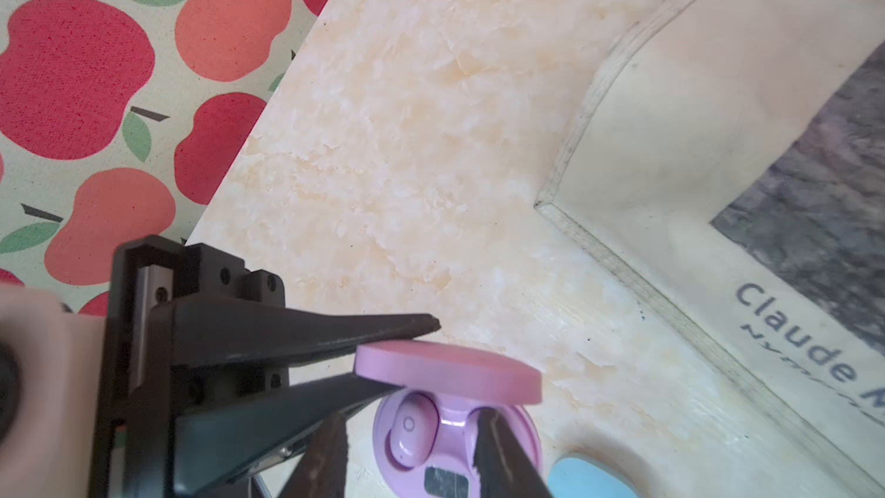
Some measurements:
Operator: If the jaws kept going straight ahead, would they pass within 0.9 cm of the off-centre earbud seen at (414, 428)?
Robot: no
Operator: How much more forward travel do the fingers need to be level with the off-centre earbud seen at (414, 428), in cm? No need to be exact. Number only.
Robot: 2
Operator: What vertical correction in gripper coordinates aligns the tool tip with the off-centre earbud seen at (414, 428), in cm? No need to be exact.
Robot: down: 2
